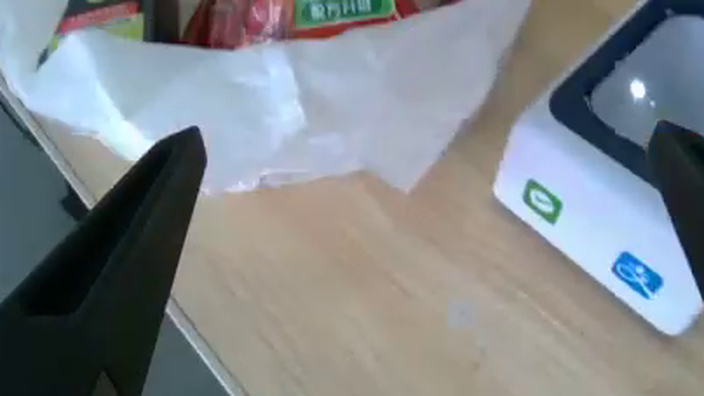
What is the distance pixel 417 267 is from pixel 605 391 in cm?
8.9

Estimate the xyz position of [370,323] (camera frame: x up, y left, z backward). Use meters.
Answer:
(-0.052, -0.008, -0.240)

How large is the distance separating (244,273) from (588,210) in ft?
0.483

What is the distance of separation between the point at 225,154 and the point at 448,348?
0.119 meters

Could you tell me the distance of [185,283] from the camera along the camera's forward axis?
259 millimetres

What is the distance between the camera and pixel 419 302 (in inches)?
9.59

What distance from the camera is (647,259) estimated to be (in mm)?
194

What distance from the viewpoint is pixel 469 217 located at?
26.3 centimetres

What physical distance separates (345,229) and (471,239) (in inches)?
2.27

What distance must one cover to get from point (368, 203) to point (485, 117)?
0.079 meters

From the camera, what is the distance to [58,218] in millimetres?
1321

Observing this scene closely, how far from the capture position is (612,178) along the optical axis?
0.642 feet

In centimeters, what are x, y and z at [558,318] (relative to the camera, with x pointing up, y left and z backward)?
(-5.0, -8.6, -23.4)

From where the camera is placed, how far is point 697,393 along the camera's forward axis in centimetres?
21.3

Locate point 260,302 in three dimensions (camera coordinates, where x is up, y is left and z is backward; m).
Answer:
(-0.045, 0.039, -0.250)

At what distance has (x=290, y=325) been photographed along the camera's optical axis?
243 millimetres

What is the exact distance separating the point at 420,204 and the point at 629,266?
0.098 meters

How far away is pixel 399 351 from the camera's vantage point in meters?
0.233
